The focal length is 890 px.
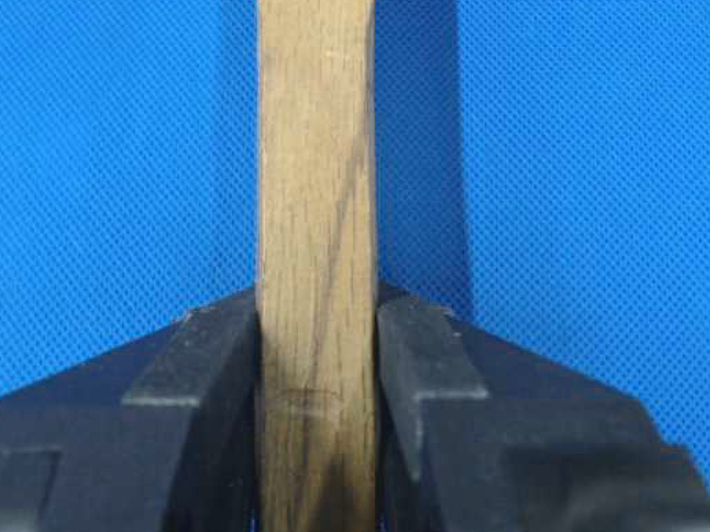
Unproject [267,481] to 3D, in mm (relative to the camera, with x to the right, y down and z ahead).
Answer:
(-13, 32, 131)

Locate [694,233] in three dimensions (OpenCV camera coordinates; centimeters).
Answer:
(6.1, -0.6, 16.3)

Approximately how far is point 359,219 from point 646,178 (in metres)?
0.061

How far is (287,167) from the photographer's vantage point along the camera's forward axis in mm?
135

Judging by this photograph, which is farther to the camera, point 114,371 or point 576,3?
point 576,3

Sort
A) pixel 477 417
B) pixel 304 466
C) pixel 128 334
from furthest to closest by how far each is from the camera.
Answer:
pixel 128 334 > pixel 304 466 > pixel 477 417

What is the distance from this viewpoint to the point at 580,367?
0.157 metres

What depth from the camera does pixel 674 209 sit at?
164 mm

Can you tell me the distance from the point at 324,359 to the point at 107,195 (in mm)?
57

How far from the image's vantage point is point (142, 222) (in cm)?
16.1

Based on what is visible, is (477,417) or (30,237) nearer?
(477,417)

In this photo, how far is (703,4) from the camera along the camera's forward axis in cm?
17.3

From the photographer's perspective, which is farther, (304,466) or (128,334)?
(128,334)

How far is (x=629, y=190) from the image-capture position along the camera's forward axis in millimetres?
164

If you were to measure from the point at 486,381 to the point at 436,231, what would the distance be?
0.221 feet

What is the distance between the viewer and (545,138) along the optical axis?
6.54 inches

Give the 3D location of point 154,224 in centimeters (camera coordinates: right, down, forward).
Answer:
(-3.6, -0.7, 16.1)

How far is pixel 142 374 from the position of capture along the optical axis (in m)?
0.099

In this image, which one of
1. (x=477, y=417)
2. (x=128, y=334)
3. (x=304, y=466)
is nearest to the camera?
(x=477, y=417)

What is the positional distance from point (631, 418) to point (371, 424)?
0.053 metres

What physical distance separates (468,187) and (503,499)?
0.316 feet

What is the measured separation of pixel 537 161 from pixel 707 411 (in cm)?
5.3

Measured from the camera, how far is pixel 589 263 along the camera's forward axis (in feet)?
0.528
